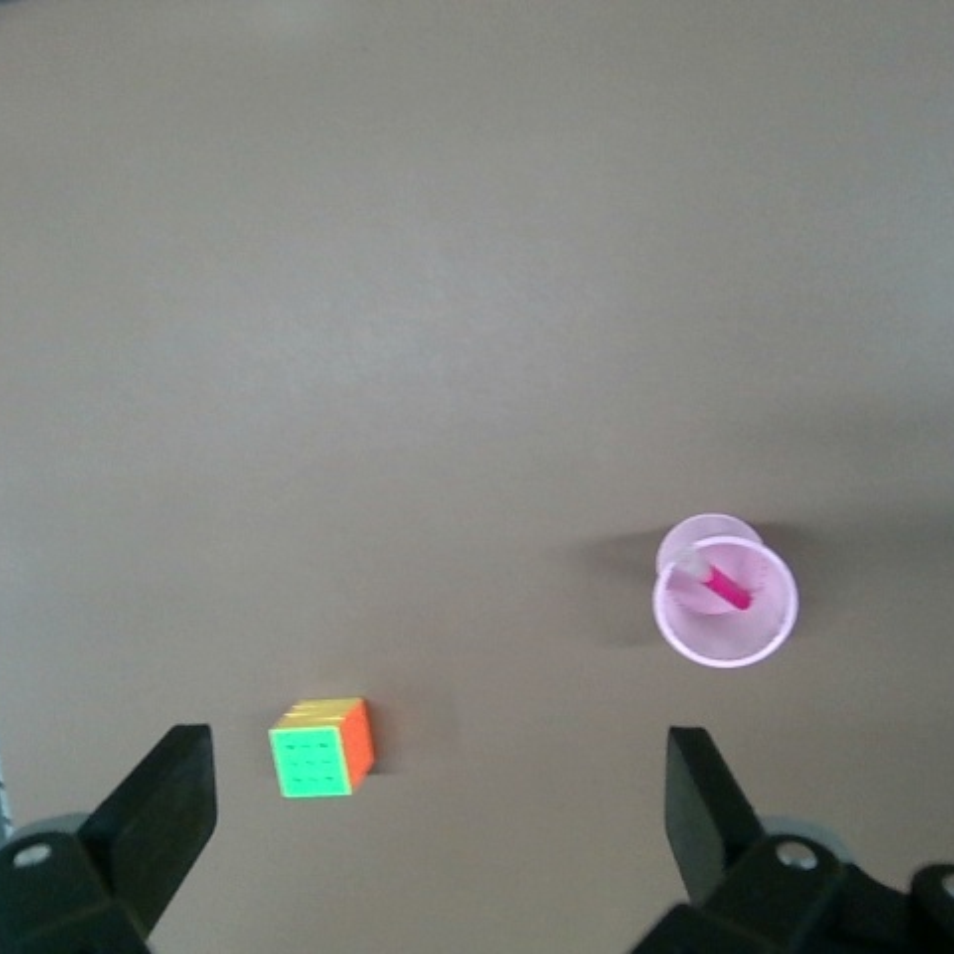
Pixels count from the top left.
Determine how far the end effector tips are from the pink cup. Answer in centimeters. roughly 44.1 centimeters
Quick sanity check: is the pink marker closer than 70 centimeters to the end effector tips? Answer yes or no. yes
